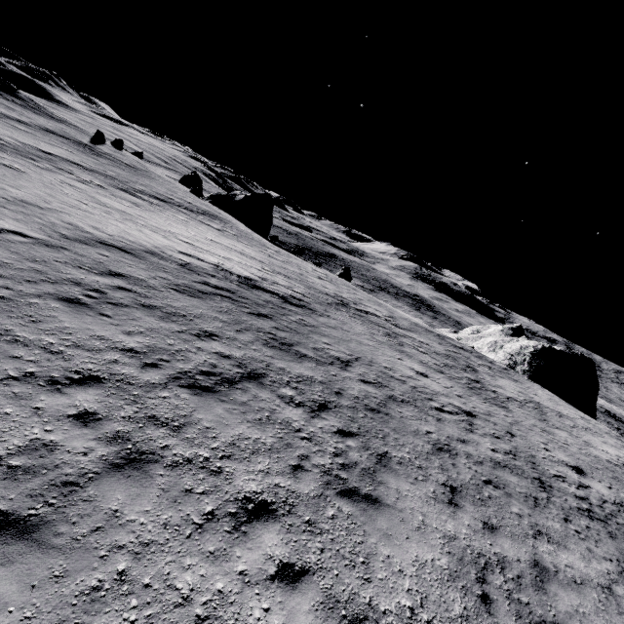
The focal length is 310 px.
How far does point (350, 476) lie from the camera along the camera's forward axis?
23.2 ft

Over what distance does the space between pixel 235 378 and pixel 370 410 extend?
15.5 ft

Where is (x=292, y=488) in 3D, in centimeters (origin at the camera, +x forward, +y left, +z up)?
(599, 38, -340)

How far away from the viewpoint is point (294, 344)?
12.5 m

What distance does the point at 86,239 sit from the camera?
1232 centimetres

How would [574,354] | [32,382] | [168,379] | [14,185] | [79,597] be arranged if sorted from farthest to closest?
[574,354]
[14,185]
[168,379]
[32,382]
[79,597]

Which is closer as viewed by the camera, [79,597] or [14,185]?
[79,597]

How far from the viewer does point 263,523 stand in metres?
5.10

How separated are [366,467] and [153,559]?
497 centimetres

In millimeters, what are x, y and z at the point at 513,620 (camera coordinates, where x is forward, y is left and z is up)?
(5621, -3627, -5560)

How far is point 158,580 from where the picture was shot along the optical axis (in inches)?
150

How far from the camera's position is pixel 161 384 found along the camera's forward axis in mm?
6910

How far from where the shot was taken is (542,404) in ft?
77.2

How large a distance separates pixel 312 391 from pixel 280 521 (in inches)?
182

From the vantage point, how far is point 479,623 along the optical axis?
5.26m

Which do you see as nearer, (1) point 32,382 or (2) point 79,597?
(2) point 79,597

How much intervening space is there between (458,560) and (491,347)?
39.5m

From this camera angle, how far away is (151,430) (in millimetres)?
5715

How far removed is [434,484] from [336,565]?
14.3 ft

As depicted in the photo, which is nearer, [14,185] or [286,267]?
[14,185]

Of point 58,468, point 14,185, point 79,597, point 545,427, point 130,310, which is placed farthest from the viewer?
point 545,427

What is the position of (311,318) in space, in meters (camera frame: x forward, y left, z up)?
(16.83, 0.03, -0.34)

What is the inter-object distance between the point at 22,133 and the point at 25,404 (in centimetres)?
3401
